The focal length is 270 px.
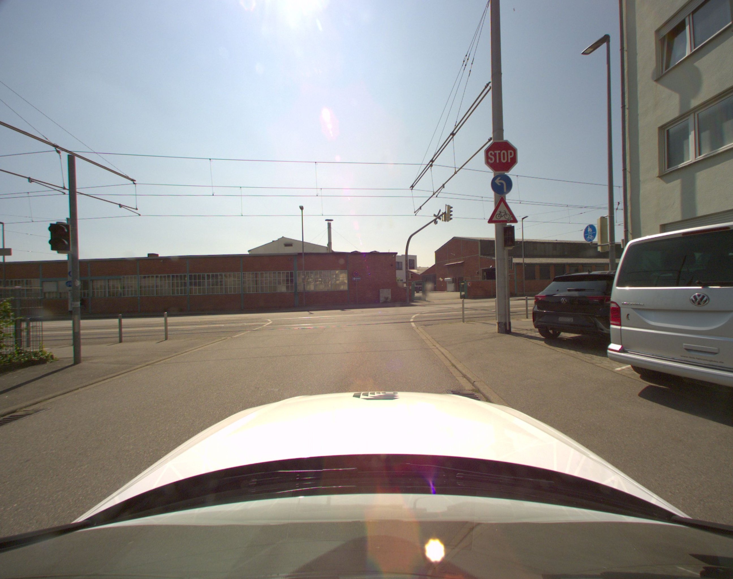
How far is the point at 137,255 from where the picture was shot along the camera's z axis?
26.3 meters

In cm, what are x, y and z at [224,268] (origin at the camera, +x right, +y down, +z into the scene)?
(-1397, -181, 2613)

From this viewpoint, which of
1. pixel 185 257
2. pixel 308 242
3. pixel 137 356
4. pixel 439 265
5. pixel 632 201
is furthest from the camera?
pixel 439 265

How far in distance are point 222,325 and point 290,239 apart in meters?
32.8

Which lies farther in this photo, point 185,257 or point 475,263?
point 475,263

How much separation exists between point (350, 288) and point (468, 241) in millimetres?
22641

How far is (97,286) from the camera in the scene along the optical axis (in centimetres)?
2681

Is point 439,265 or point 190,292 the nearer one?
point 190,292

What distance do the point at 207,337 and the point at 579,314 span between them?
9.71 metres

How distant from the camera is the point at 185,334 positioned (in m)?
9.27

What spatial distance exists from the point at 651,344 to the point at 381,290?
24.6 m

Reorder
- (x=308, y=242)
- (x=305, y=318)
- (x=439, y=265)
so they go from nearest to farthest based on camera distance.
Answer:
(x=305, y=318), (x=308, y=242), (x=439, y=265)

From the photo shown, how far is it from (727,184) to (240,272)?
1132 inches

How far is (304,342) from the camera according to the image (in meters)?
7.32

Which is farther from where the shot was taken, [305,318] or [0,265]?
[0,265]

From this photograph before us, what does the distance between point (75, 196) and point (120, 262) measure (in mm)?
27221

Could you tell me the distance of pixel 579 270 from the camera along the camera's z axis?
20.1ft

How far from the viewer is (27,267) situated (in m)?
27.0

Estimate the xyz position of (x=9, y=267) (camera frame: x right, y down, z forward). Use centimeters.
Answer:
(-3580, -203, 2714)

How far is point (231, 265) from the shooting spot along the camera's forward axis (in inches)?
1031

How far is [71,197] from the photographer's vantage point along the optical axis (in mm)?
5841

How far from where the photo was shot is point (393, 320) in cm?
1174

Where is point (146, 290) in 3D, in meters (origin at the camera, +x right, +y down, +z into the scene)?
(-22.00, 0.23, 26.82)
